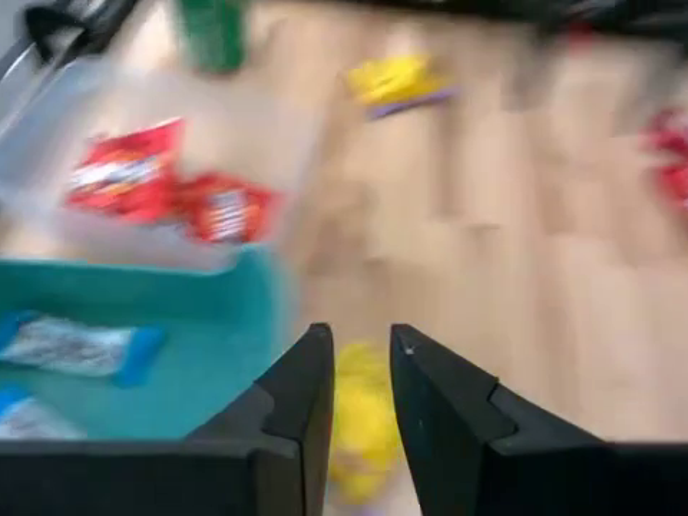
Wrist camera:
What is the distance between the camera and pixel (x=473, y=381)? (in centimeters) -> 7.6
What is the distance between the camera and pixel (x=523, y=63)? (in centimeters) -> 47.2
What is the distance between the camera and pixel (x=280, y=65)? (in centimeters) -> 43.7
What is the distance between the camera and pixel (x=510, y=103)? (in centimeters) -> 43.5
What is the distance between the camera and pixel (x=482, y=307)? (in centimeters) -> 31.3
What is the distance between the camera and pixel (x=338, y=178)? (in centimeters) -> 36.6
